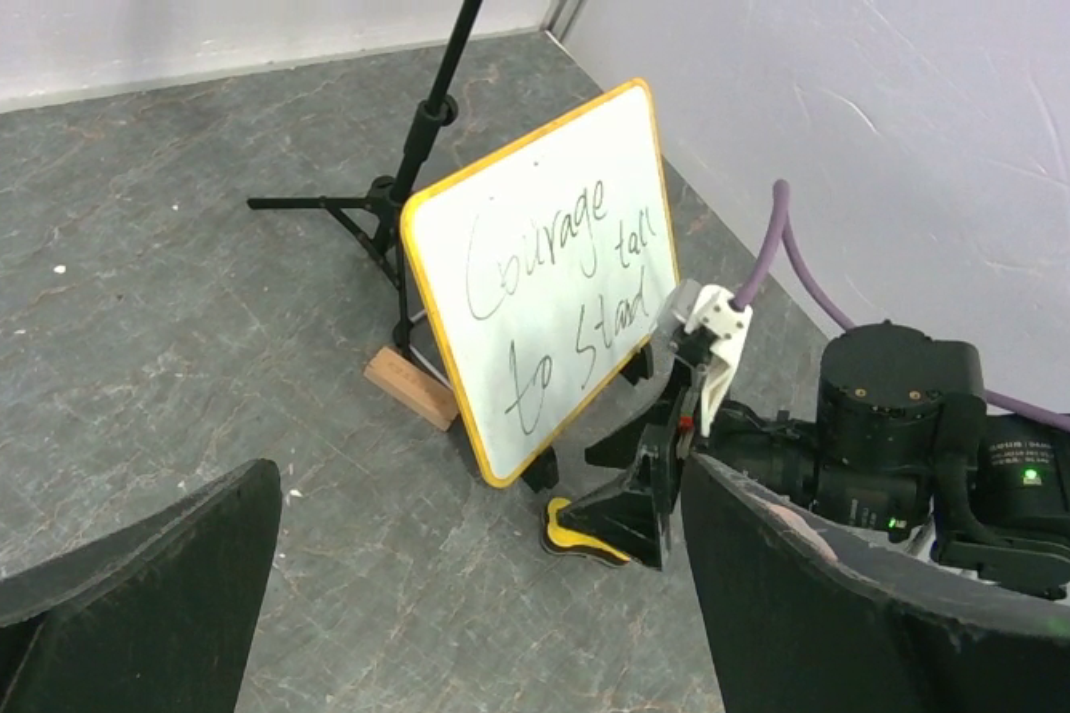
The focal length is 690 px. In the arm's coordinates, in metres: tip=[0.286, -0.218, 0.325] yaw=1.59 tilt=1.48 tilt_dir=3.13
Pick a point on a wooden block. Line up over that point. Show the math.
Wooden block: pixel (393, 372)
Going straight down, the gripper lands at: (300, 705)
Gap right in the image ≈ 0.033 m
Gap up in the image ≈ 0.226 m
Image right, in the arm's axes = (cos(yaw), sin(yaw)) = (cos(1.59), sin(1.59)) = (-0.019, 1.000)
Image up, in the arm's axes = (-sin(yaw), cos(yaw)) = (-1.000, -0.019)
Move = gap right × image right + gap up × image up = 0.033 × (-0.019, 1.000) + 0.226 × (-1.000, -0.019) = (-0.227, 0.029) m
New position = tip + move = (0.286, -0.218) + (-0.227, 0.029) = (0.059, -0.189) m
Length of the move = √((-0.227)² + 0.029²) = 0.229 m
Lined up before the move (within 0.02 m)? 0.229 ≥ 0.02, so no
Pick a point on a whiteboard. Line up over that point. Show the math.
Whiteboard: pixel (539, 236)
Going straight down, the gripper lands at: (300, 705)
Gap right in the image ≈ 0.108 m
Gap up in the image ≈ 0.289 m
Image right, in the arm's axes = (cos(yaw), sin(yaw)) = (cos(1.59), sin(1.59)) = (-0.019, 1.000)
Image up, in the arm's axes = (-sin(yaw), cos(yaw)) = (-1.000, -0.019)
Move = gap right × image right + gap up × image up = 0.108 × (-0.019, 1.000) + 0.289 × (-1.000, -0.019) = (-0.291, 0.103) m
New position = tip + move = (0.286, -0.218) + (-0.291, 0.103) = (-0.005, -0.115) m
Length of the move = √((-0.291)² + 0.103²) = 0.309 m
Lined up before the move (within 0.02 m)? 0.309 ≥ 0.02, so no
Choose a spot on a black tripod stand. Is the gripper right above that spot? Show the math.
Black tripod stand: pixel (383, 199)
Going straight down, the gripper lands at: (300, 705)
Gap right in the image ≈ 0.003 m
Gap up in the image ≈ 0.337 m
Image right, in the arm's axes = (cos(yaw), sin(yaw)) = (cos(1.59), sin(1.59)) = (-0.019, 1.000)
Image up, in the arm's axes = (-sin(yaw), cos(yaw)) = (-1.000, -0.019)
Move = gap right × image right + gap up × image up = 0.003 × (-0.019, 1.000) + 0.337 × (-1.000, -0.019) = (-0.337, -0.003) m
New position = tip + move = (0.286, -0.218) + (-0.337, -0.003) = (-0.051, -0.221) m
Length of the move = √((-0.337)² + (-0.003)²) = 0.337 m
Lined up (within 0.02 m)? 0.337 ≥ 0.02, so no
